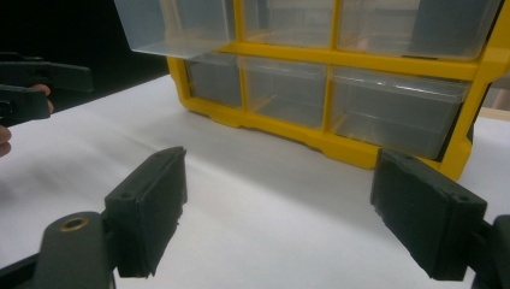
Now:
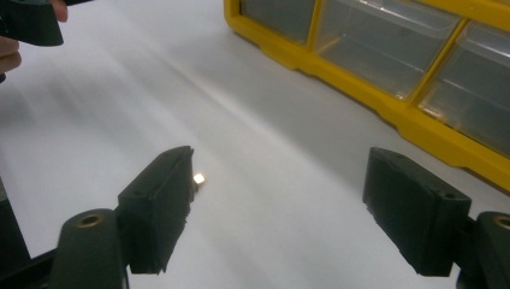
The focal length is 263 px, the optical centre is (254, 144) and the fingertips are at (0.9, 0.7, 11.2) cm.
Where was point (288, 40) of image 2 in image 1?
[230, 107]
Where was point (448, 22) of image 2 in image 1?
[320, 68]
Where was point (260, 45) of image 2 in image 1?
[209, 115]
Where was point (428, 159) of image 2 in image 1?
[352, 169]
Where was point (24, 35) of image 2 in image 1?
[24, 112]
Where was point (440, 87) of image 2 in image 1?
[347, 116]
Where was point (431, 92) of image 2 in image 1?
[340, 120]
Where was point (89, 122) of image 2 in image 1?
[67, 192]
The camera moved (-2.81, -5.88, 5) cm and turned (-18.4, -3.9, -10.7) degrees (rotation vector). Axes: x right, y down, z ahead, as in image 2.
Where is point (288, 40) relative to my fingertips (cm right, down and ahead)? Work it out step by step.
Match in image 1: (230, 107)
Lens distortion: small
With the camera's turn undone = (230, 107) rotated by (18.4, 3.9, 10.7) degrees = (263, 12)
Parallax in y = 12 - 40 = -28 px
Pixels from centre = 12 - 144 = -132 px
Depth = (focal length * move down - pixels from centre * move ahead) / parallax = (263 * (-5.88) - (-132) * 5) / (-28) = (-1546.44 - (-660)) / (-28) = -886.44 / (-28) = 31.7 cm
Right of the camera = (x - centre x) * depth / focal length = (288 - 254) * 31.7 / 263 = 4.1 cm
Down from the camera = (y - centre y) * depth / focal length = (40 - 144) * 31.7 / 263 = -12.5 cm
From the fingertips = (right, down, depth) - fingertips = (4.1, -12.5, 31.7) - (0.9, 0.7, 11.2) = (3.2, -13.2, 20.5) cm
Would closing now pinch that exact spot? no
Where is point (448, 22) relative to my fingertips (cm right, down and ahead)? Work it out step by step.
Match in image 1: (320, 68)
Lens distortion: small
With the camera's turn undone = (320, 68) rotated by (18.4, 3.9, 10.7) degrees = (376, -20)
Parallax in x = 376 - 448 = -72 px
Pixels from centre = 376 - 254 = 122 px
Depth = (focal length * move right - pixels from centre * move ahead) / parallax = (263 * (-2.81) - 122 * 5) / (-72) = (-739.03 - 610) / (-72) = -1349.03 / (-72) = 18.7 cm
Right of the camera: about 13.9 cm
Down from the camera: about -8.8 cm
From the fingertips = (right, down, depth) - fingertips = (13.9, -8.8, 18.7) - (0.9, 0.7, 11.2) = (13.0, -9.5, 7.5) cm
Would closing now pinch that exact spot? no
